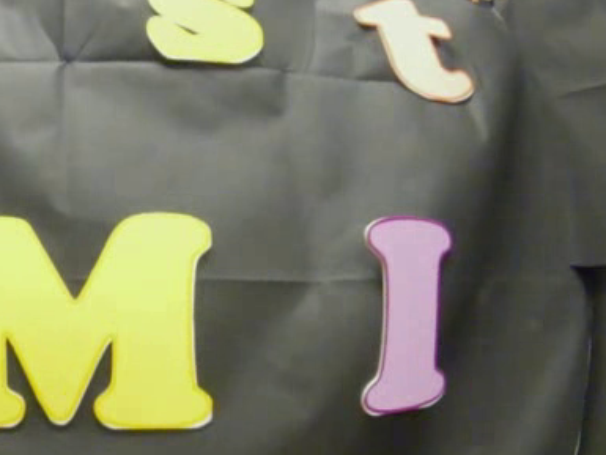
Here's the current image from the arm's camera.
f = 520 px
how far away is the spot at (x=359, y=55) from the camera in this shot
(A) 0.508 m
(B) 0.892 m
B
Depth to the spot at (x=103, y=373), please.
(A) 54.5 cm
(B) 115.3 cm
A
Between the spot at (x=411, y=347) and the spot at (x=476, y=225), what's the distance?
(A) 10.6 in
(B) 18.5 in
A
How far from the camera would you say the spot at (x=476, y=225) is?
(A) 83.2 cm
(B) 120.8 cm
A
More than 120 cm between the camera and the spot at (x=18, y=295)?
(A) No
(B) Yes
A
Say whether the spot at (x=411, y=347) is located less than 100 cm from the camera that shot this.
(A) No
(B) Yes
B
